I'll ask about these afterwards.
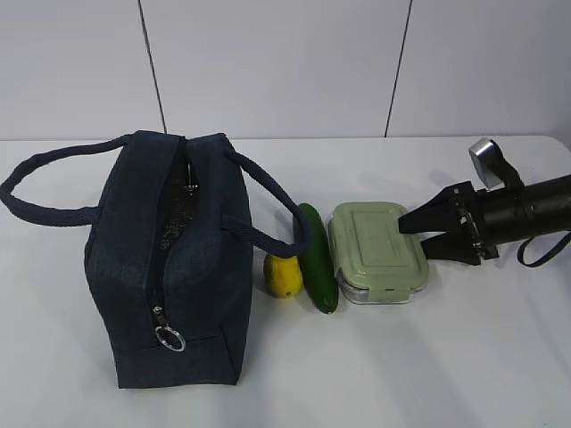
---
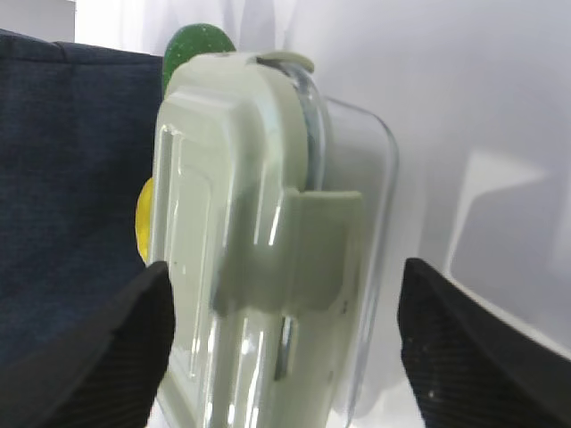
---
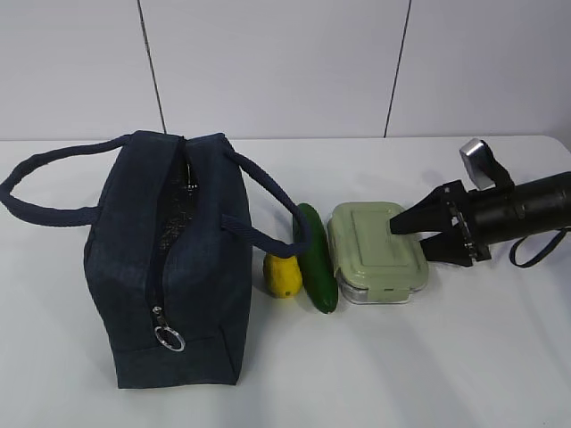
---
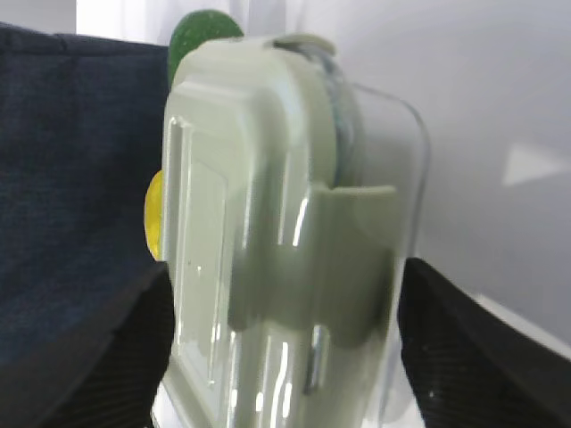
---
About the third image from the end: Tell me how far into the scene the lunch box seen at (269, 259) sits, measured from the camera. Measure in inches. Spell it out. four inches
